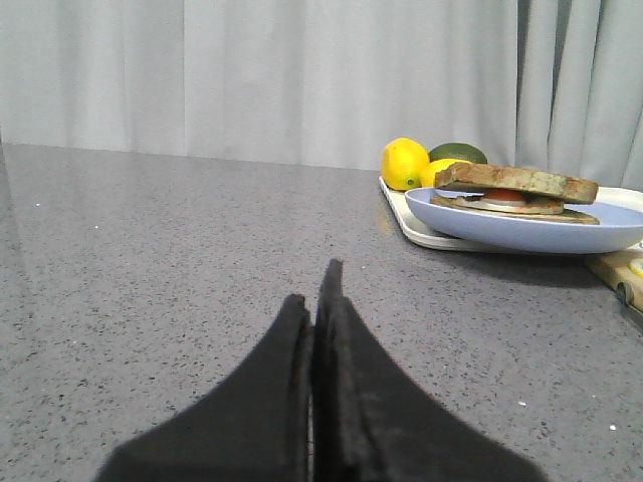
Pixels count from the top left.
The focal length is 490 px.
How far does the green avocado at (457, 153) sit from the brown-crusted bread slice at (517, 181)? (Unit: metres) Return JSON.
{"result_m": 0.203}
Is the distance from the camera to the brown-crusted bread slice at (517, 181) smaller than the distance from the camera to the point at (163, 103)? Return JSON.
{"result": true}
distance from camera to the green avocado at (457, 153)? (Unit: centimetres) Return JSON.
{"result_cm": 64.2}
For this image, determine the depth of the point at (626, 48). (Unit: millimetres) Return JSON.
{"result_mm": 733}
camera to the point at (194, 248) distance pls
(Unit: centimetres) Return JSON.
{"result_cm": 43.6}
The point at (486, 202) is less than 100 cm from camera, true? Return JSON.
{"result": true}
